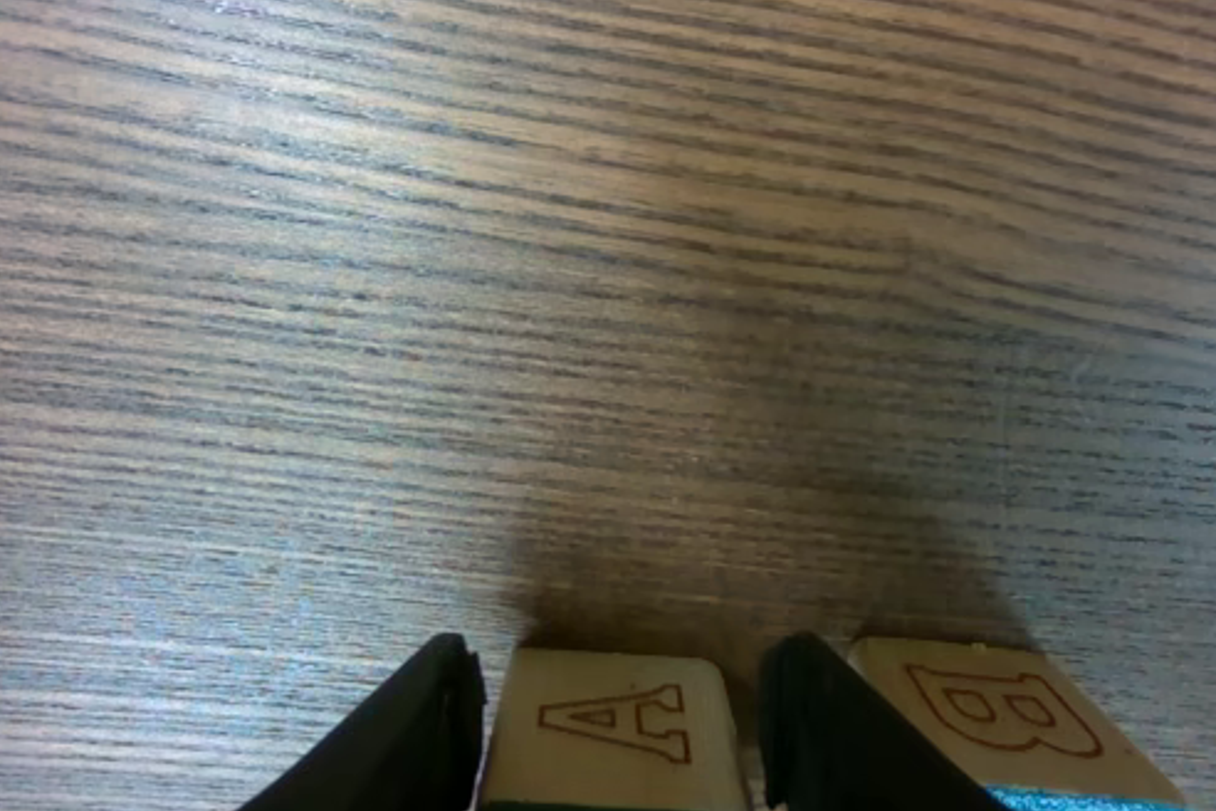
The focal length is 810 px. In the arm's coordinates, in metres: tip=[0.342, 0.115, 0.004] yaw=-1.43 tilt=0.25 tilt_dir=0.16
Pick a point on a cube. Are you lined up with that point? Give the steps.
Cube: pixel (611, 750)
Going straight down, the gripper lands at: (623, 674)
Offset right in the picture ≈ -0.001 m
Offset up in the picture ≈ -0.004 m
Picture right, in the arm's axes = (cos(yaw), sin(yaw)) = (cos(-1.43), sin(-1.43)) = (0.140, -0.990)
Picture up, in the arm's axes = (-sin(yaw), cos(yaw)) = (0.990, 0.140)
Move = offset right × picture right + offset up × picture up = -0.001 × (0.140, -0.990) + (-0.004) × (0.990, 0.140) = (-0.004, 0.000) m
Goal = tip + move = (0.342, 0.115) + (-0.004, 0.000) = (0.338, 0.115) m
Distance to move = √((-0.004)² + 0.000²) = 0.004 m
Lined up (within 0.02 m)? 0.004 < 0.02, so yes
